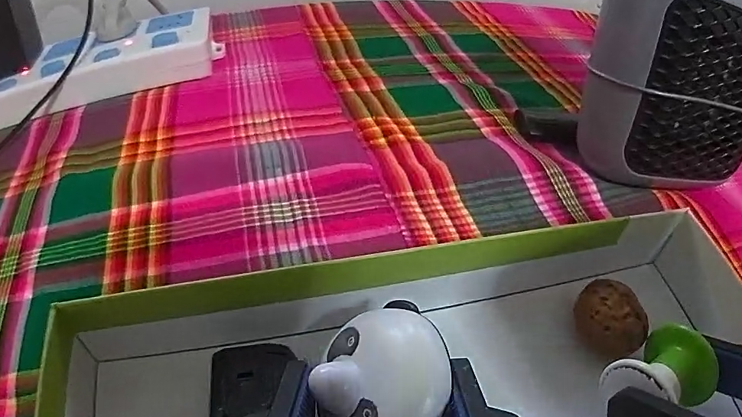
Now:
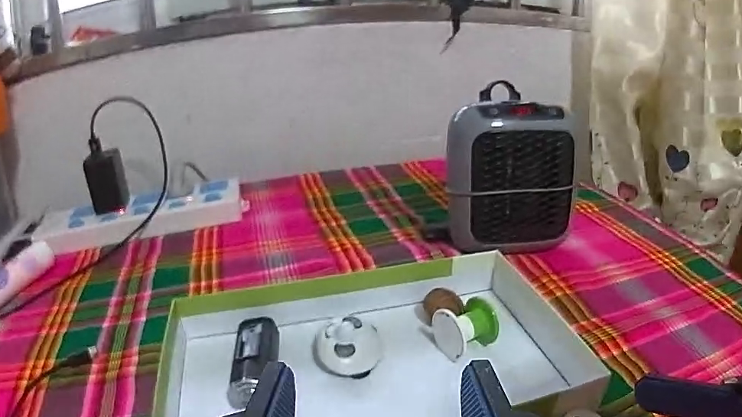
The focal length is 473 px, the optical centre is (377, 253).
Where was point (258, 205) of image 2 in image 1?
[238, 49]
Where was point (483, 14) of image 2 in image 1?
out of view
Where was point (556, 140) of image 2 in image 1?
out of view
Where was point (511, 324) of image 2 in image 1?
hidden
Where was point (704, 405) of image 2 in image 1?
moved
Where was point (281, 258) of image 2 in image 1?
[278, 154]
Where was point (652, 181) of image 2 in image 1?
hidden
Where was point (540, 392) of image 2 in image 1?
out of view
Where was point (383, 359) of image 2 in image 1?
out of view
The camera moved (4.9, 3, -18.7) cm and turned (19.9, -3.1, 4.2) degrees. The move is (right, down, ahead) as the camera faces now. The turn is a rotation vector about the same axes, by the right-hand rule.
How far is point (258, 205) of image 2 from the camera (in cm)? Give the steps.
Same point in image 1: (238, 49)
Lens distortion: too large to triangulate
Depth ≈ 52.5 cm
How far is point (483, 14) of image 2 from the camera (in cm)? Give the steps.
Same point in image 1: out of view, so can't triangulate
Depth ≈ 64.2 cm
